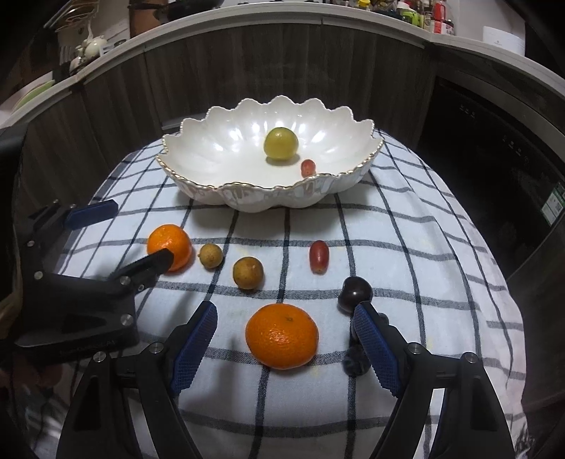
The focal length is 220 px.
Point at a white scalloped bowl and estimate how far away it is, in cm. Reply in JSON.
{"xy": [216, 158], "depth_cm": 30.0}
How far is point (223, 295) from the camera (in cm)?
17.2
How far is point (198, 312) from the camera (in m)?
0.099
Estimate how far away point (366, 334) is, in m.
0.096
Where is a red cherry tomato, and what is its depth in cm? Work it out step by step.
Position in the image: (318, 249)
Opposite edges: (319, 240), (319, 273)
Size in pixels = 273 - 240 = 33 px
Physical size ≈ 2.9 cm
Depth = focal length * physical size / size in pixels = 220 * 2.9 / 33 = 19.3 cm
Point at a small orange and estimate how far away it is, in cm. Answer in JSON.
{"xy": [281, 333], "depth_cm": 11.7}
